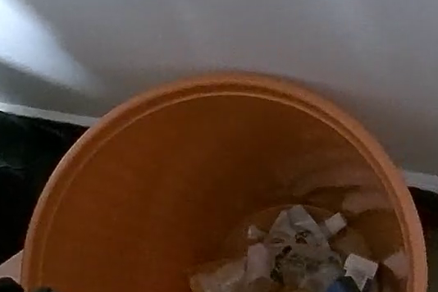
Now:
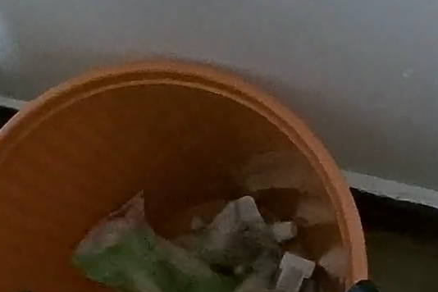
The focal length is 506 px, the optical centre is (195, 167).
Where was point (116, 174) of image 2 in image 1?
[186, 184]
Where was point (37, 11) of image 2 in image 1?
[103, 32]
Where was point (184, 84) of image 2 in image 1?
[248, 95]
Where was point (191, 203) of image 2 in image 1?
[259, 209]
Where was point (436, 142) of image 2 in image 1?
out of view
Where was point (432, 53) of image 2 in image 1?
out of view
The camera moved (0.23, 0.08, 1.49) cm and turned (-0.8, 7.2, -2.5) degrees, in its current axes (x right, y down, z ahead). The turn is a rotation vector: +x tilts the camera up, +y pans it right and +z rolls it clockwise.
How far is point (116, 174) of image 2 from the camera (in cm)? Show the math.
Match in image 1: (186, 184)
Lens distortion: small
Corrected for the turn = (186, 184) rotated by (0.8, -7.2, 2.5) degrees = (121, 175)
Shift in x = 121 − 116 = 5 px, too small to triangulate
Depth ≈ 38.1 cm
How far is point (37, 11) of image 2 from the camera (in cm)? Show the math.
Match in image 1: (103, 32)
Lens distortion: too large to triangulate
Depth ≈ 27.3 cm
